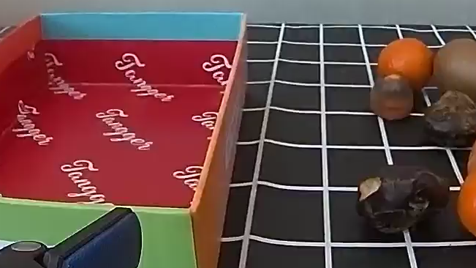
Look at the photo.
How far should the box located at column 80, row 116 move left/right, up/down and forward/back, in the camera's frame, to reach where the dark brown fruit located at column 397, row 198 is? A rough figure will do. 202 millimeters right; 29 millimeters down; 109 millimeters back
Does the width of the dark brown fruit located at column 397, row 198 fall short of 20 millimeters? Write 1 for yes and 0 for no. 0
